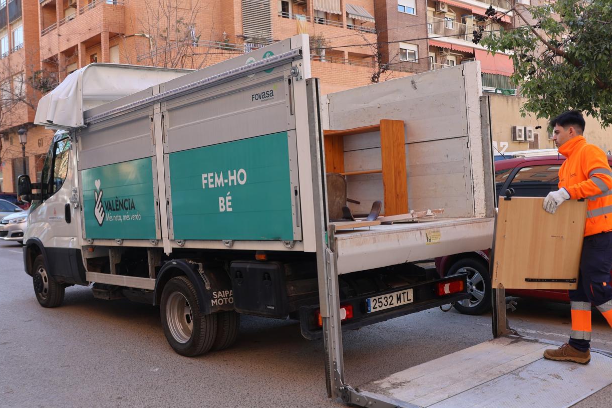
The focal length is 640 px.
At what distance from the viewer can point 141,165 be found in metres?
6.50

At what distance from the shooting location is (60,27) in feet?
98.1

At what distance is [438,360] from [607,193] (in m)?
1.84

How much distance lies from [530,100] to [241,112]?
8960mm

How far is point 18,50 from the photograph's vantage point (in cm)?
3412

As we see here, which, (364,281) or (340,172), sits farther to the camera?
(340,172)

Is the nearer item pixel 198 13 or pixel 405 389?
pixel 405 389

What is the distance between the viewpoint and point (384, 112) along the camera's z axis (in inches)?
248

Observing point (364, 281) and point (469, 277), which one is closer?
point (364, 281)

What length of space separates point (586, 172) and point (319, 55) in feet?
79.3

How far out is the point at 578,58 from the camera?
11194 mm

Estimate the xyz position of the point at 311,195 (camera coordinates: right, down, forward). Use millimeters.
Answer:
(41, -62, 4525)

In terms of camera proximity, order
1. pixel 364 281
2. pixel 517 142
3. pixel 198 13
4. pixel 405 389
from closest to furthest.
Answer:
pixel 405 389, pixel 364 281, pixel 198 13, pixel 517 142

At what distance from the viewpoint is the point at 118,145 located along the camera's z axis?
6.86m

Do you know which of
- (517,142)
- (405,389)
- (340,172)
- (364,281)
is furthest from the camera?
(517,142)

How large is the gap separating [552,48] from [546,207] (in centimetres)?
784

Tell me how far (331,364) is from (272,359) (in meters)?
1.40

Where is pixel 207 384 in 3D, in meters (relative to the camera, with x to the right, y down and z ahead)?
(-0.78, 1.44, 5.18)

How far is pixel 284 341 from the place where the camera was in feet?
21.3

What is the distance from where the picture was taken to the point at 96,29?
26443mm

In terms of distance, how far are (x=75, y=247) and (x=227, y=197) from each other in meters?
3.42

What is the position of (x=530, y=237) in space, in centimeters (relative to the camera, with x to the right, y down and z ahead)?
(173, 26, 491)

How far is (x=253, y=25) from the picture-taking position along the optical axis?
26837mm
